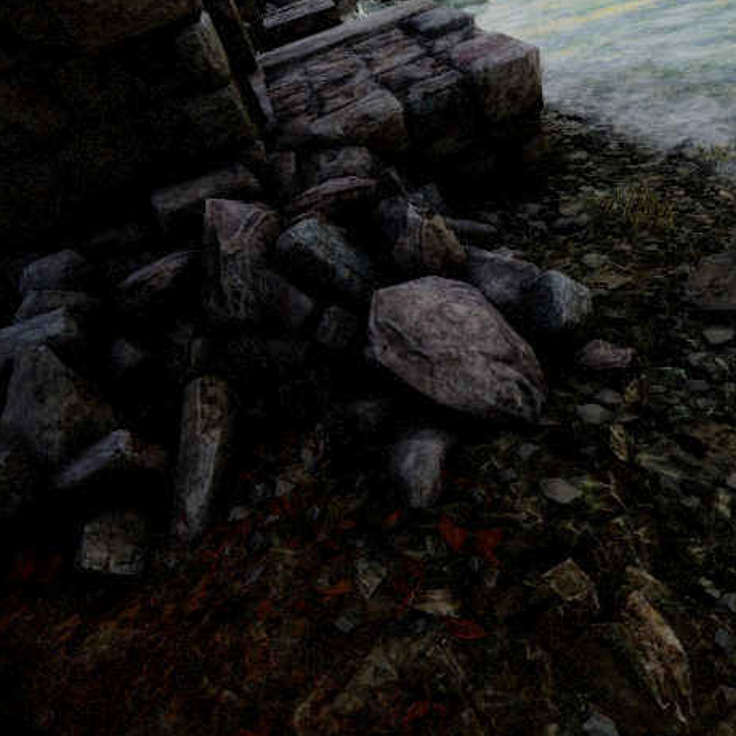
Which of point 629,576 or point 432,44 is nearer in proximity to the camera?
point 629,576

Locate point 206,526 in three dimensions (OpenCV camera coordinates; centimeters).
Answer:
(-65, 64, 219)

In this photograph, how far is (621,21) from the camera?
1100cm

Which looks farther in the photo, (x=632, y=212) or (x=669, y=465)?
(x=632, y=212)

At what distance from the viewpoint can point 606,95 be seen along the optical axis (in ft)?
22.7

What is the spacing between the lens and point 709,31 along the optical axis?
8943 mm

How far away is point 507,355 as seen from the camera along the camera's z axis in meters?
2.42

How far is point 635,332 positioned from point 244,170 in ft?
8.78

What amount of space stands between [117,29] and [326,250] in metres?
1.77

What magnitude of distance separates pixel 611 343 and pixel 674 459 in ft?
2.17

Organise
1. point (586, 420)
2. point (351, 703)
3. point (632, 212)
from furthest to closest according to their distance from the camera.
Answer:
point (632, 212)
point (586, 420)
point (351, 703)

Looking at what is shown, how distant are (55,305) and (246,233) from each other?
1056 millimetres

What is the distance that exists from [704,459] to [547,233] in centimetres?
228

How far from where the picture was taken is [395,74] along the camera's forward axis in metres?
4.54

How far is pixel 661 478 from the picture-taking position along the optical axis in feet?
6.76

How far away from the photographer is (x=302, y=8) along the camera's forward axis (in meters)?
14.4

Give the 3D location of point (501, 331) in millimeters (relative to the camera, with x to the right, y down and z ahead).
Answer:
(668, -189, 2499)

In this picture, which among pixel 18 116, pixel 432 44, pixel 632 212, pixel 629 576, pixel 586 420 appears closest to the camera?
pixel 629 576

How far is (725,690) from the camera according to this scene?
4.85 ft

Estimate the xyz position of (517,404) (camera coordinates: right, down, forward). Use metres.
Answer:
(0.69, 0.17, 2.33)

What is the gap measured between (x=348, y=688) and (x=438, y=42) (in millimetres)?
5310

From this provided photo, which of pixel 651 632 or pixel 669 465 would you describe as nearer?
pixel 651 632

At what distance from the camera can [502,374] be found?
236cm
